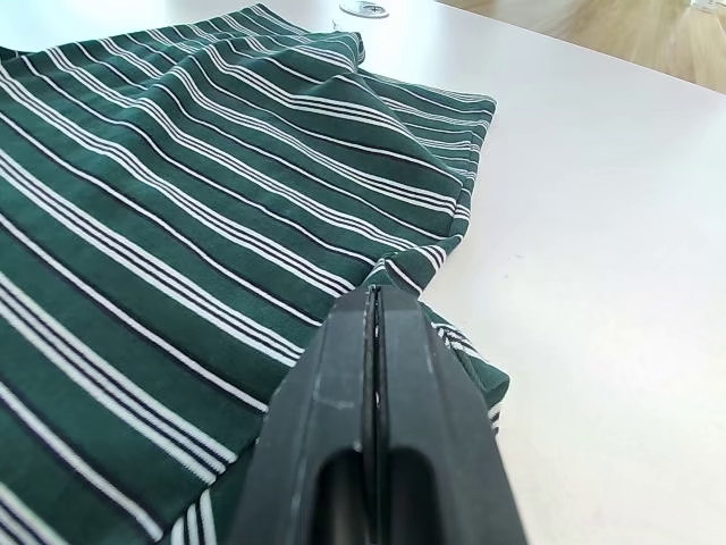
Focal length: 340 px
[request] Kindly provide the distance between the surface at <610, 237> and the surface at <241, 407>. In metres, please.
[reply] 0.206 metres
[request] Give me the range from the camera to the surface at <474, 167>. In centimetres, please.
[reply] About 20.9 centimetres.
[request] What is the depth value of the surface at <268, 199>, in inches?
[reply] I'd estimate 6.6 inches.
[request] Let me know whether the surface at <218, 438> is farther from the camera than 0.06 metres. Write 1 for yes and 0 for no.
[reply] 1
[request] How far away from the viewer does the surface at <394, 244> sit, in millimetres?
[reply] Estimated at 156 millimetres.
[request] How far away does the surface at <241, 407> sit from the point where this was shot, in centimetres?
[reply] The camera is 10.7 centimetres from the surface at <241, 407>.
